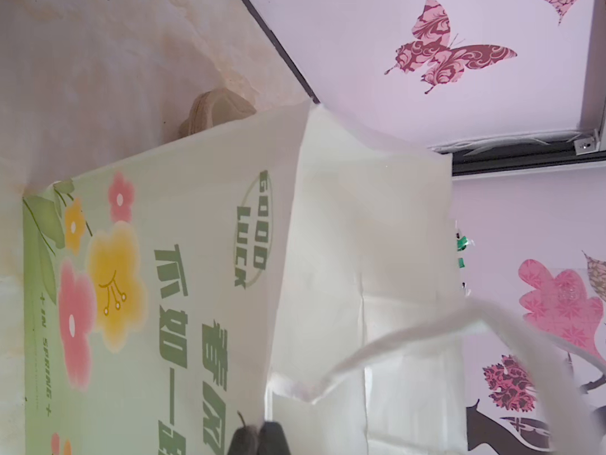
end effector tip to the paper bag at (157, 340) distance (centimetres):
6.7
